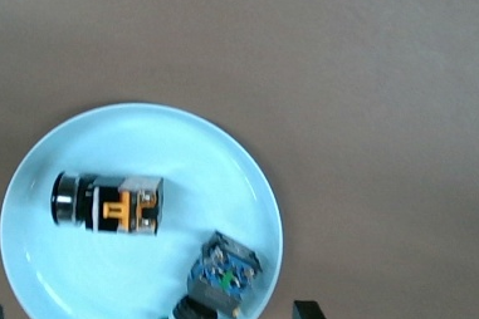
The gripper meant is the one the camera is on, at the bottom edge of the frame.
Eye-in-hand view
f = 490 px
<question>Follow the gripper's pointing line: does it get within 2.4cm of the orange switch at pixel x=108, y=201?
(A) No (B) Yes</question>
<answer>A</answer>
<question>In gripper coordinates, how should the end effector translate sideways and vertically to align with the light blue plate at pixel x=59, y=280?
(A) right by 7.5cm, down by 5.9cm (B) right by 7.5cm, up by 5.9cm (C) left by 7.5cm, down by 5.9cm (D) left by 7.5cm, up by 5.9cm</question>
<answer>C</answer>
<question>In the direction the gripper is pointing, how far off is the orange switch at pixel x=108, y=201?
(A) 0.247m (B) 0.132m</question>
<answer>B</answer>
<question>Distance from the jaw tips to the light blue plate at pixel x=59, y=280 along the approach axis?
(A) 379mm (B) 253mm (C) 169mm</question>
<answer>C</answer>
